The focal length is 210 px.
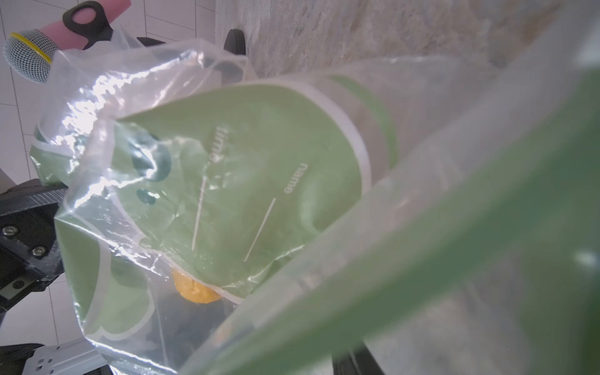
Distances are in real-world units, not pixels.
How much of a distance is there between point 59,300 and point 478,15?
97.4 centimetres

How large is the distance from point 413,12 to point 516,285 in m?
0.123

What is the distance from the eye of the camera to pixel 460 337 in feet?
0.310

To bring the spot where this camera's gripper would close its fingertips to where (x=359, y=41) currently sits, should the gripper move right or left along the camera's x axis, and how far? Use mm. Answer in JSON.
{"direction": "right", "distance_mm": 44}

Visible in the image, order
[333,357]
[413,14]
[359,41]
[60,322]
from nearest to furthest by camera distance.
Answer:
1. [333,357]
2. [413,14]
3. [359,41]
4. [60,322]

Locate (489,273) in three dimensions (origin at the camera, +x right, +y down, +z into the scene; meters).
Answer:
(0.080, 0.028, 0.085)

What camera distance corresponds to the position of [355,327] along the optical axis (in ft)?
0.282

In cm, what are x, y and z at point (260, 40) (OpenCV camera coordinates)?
(-4.3, -20.0, 28.5)

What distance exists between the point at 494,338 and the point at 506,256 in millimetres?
32

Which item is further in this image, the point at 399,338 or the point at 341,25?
the point at 341,25

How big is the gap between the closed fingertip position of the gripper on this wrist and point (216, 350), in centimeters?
4.7

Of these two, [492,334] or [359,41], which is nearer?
[492,334]

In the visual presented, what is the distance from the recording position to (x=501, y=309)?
82mm

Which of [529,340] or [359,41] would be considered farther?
[359,41]

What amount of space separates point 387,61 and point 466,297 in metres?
0.118

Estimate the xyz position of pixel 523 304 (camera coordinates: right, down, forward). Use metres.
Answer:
(0.085, 0.036, 0.077)

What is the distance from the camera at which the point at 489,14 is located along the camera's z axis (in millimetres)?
81

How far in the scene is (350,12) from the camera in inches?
5.63

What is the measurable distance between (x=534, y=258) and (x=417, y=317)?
5.6 centimetres

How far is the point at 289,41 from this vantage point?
217 mm

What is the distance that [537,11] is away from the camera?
0.232 ft

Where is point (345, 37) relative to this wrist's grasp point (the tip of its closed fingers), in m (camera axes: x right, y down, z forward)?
(0.038, -0.156, 0.053)

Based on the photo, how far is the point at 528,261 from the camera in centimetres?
7.5

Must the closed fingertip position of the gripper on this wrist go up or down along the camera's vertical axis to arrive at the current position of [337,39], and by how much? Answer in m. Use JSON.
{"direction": "up", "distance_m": 0.160}

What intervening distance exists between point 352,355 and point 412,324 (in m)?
0.065

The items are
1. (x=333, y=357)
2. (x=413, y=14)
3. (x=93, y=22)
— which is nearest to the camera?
(x=333, y=357)

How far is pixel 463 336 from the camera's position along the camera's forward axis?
9.4cm
